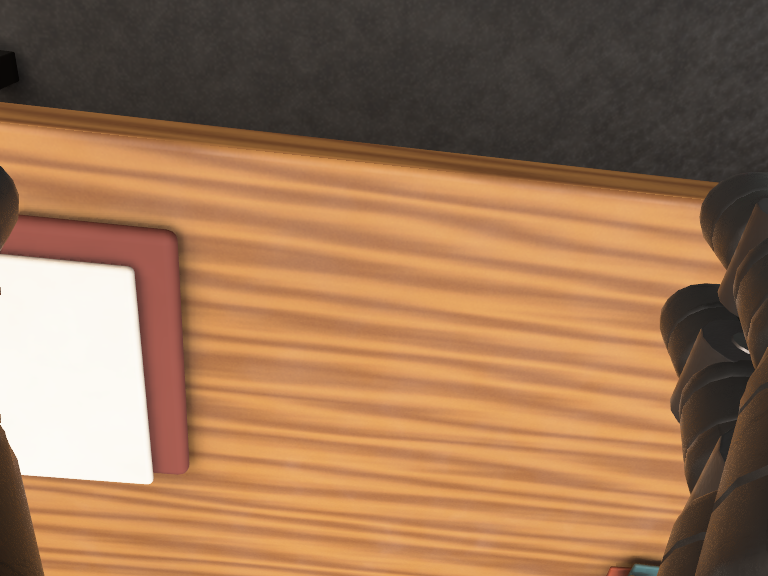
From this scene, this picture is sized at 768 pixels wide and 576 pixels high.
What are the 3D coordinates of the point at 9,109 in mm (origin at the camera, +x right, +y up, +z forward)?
(-230, 110, 387)

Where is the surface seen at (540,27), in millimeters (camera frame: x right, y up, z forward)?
(262, 436, 1056)

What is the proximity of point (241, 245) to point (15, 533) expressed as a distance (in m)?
0.349

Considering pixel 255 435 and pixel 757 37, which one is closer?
pixel 255 435

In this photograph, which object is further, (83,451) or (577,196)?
(83,451)

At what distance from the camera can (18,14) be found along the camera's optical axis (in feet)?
3.413

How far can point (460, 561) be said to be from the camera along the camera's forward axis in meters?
0.566

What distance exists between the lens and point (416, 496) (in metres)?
0.523

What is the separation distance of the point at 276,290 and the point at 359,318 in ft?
0.196

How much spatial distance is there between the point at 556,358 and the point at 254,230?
23.0cm

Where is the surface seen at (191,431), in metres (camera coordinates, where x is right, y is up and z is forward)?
(-0.148, -0.111, 0.486)

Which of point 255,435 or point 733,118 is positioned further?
point 733,118

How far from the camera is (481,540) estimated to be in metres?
0.552

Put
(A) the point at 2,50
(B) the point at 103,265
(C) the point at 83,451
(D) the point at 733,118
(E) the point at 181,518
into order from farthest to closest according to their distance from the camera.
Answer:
1. (D) the point at 733,118
2. (A) the point at 2,50
3. (E) the point at 181,518
4. (C) the point at 83,451
5. (B) the point at 103,265

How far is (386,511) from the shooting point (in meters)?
0.532

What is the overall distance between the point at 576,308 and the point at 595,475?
165 millimetres

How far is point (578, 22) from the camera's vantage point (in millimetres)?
1052

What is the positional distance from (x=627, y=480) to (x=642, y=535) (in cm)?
7.3

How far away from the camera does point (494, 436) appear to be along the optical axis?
1.609 feet

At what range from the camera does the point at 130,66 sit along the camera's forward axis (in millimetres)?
1083

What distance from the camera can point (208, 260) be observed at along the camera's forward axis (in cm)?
41.1

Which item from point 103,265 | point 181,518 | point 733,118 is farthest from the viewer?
point 733,118

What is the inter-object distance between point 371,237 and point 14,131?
219 millimetres
